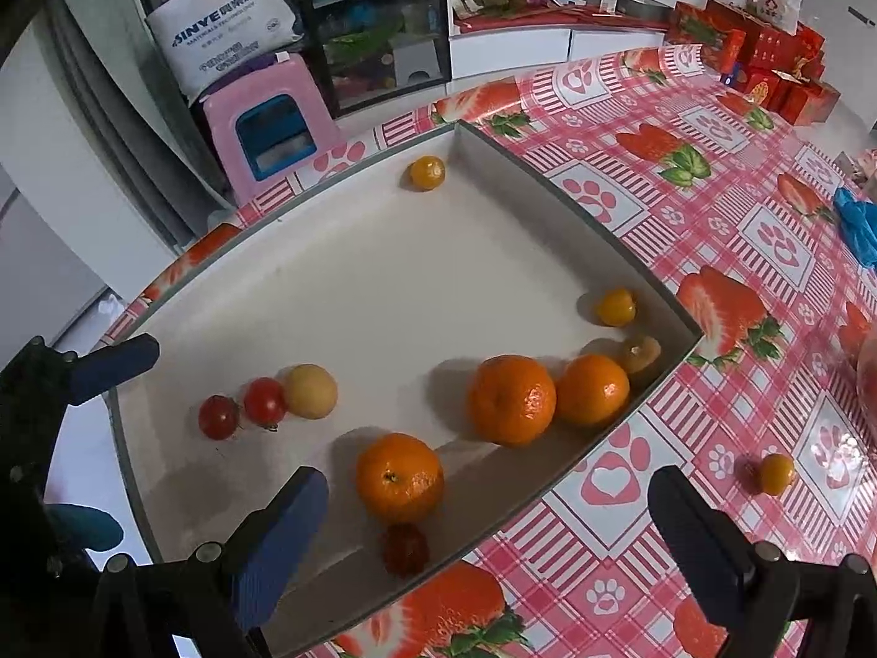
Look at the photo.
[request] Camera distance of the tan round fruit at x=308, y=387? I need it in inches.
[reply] Roughly 6.5 in.
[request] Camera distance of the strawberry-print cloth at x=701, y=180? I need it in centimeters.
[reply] Roughly 26.6 cm.
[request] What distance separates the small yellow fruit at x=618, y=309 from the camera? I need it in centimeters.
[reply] Roughly 19.3 cm.
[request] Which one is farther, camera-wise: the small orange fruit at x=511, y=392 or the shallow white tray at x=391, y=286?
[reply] The shallow white tray.
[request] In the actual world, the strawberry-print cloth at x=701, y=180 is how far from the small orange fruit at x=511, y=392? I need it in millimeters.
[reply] Roughly 271 mm.
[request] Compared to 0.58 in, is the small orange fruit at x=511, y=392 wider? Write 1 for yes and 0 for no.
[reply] 1
